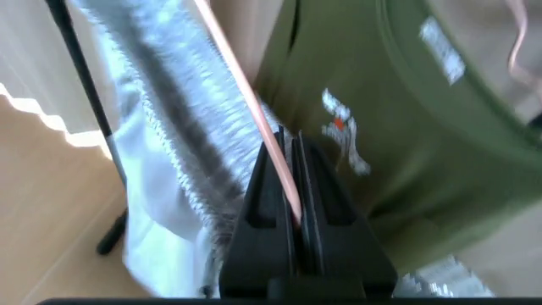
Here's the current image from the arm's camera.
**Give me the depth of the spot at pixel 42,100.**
988 mm.

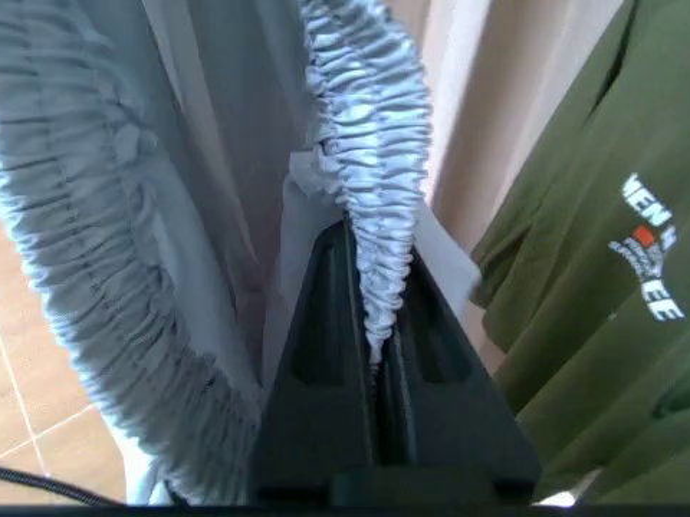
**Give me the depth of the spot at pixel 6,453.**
960 mm.

